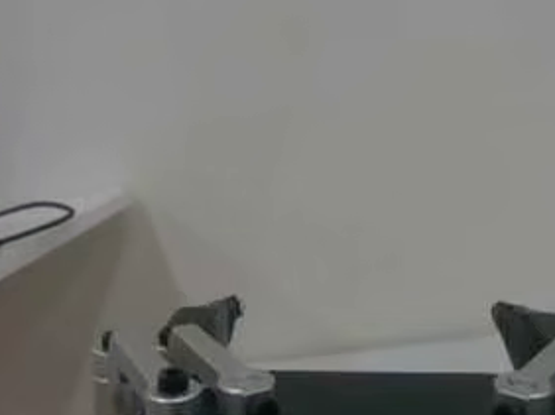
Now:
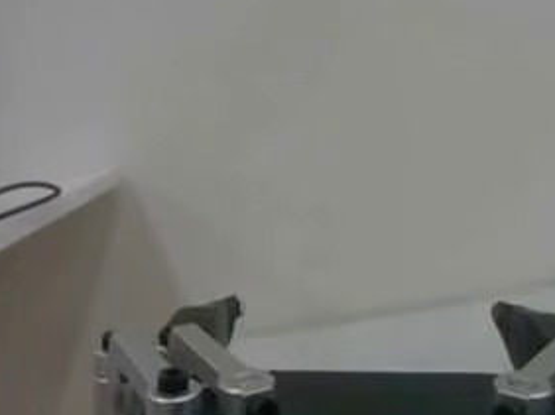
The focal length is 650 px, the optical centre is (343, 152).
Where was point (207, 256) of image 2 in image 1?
[216, 280]
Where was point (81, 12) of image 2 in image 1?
[100, 32]
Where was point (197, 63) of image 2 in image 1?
[214, 87]
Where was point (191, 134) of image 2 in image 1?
[205, 157]
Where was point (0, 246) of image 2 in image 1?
[13, 269]
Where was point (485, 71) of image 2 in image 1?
[502, 105]
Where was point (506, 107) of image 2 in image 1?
[523, 141]
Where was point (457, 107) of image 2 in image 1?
[473, 140]
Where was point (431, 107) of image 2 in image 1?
[448, 139]
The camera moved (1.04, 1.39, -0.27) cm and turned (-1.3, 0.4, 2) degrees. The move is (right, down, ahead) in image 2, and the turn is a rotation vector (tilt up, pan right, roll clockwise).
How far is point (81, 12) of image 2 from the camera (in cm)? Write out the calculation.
Same point in image 1: (100, 32)
Lens distortion: small
With the camera's turn undone = (100, 32) rotated by (1.3, -0.4, -2) degrees = (89, 25)
Shift in y = 25 - 12 = 13 px
Pixels from centre = 25 - 152 = -127 px
Depth = (focal length · move down - pixels from centre · move ahead) / shift = (650 · 1.39 - (-127) · (-0.27)) / 13 = (903.5 - 34.29) / 13 = 869.21 / 13 = 66.9 cm
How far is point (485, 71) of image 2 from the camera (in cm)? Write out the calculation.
Same point in image 1: (502, 105)
Lens distortion: small
With the camera's turn undone = (502, 105) rotated by (1.3, -0.4, -2) degrees = (496, 85)
Shift in y = 85 - 71 = 14 px
Pixels from centre = 85 - 152 = -67 px
Depth = (focal length · move down - pixels from centre · move ahead) / shift = (650 · 1.39 - (-67) · (-0.27)) / 14 = (903.5 - 18.09) / 14 = 885.41 / 14 = 63.2 cm
